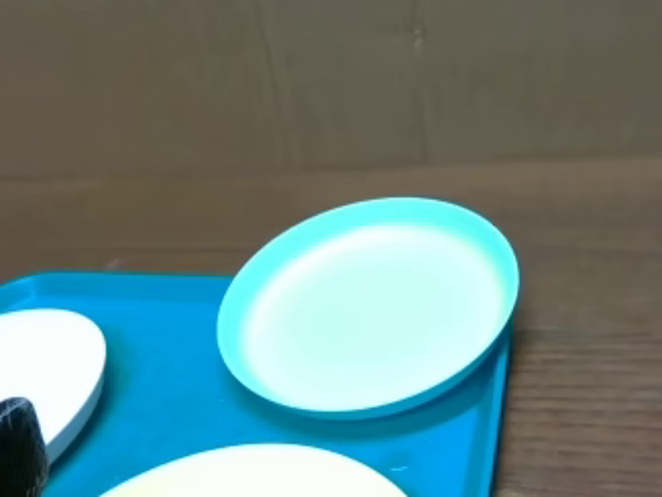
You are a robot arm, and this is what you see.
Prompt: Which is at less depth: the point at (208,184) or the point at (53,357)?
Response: The point at (53,357)

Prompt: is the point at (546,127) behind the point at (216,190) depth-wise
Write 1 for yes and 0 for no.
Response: 0

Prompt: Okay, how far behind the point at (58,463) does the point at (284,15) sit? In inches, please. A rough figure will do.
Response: About 10 inches

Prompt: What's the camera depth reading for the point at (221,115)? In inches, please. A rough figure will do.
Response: About 28 inches

